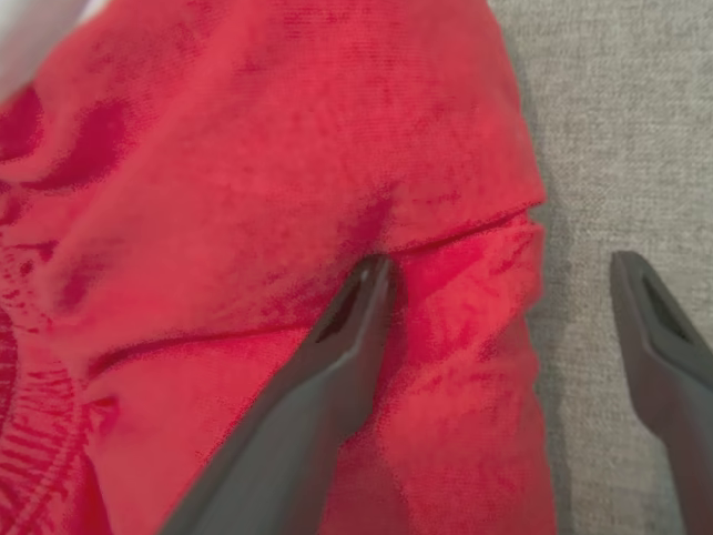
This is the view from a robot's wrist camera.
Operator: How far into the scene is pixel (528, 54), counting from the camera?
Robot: 12.8 centimeters
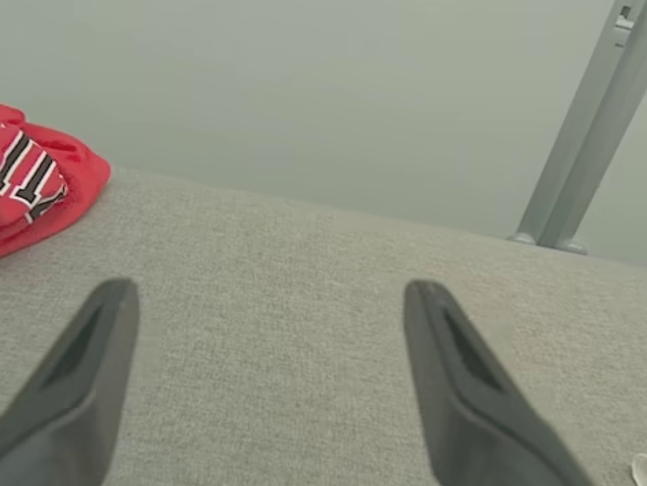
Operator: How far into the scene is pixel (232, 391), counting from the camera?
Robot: 27.3 centimeters
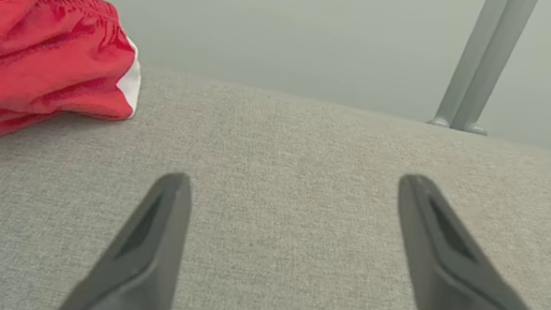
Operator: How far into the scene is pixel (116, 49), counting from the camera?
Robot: 38.8 centimeters
